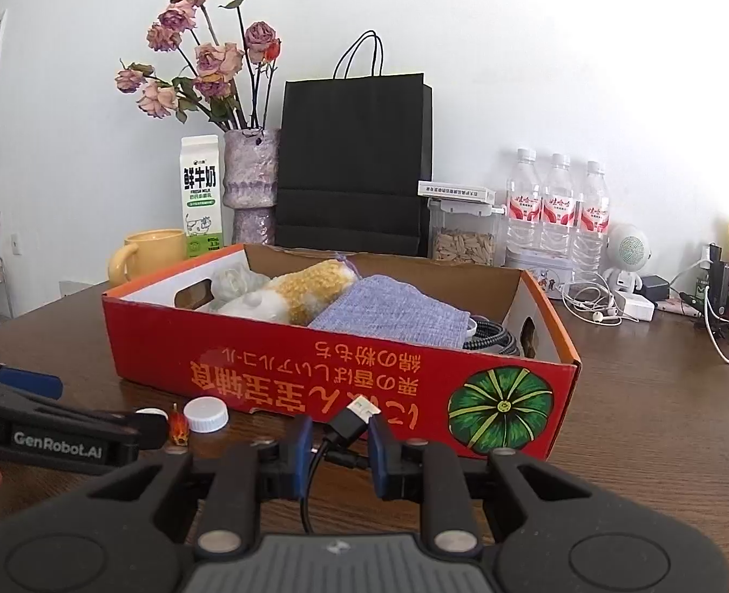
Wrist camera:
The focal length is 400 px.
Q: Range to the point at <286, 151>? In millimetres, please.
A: 655 mm from the camera.
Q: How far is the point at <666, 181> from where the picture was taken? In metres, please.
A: Around 0.559 m.
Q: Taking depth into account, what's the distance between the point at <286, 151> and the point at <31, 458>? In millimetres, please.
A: About 642 mm apart.
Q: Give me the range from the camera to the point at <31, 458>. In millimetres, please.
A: The point at <31, 458> sits about 91 mm away.
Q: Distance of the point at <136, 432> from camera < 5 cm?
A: No.
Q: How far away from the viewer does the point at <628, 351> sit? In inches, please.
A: 15.4 in from the camera.
